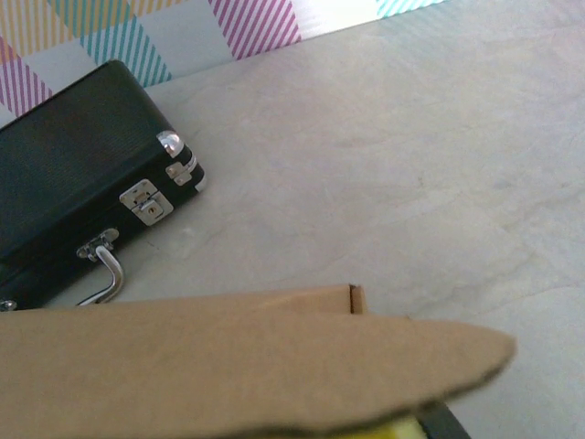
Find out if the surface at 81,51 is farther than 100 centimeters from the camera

No.

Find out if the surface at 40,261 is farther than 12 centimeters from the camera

Yes.

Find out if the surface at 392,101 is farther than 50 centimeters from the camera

No.

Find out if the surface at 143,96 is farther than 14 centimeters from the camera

Yes.

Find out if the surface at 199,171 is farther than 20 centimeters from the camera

Yes.

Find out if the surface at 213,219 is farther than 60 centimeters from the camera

No.

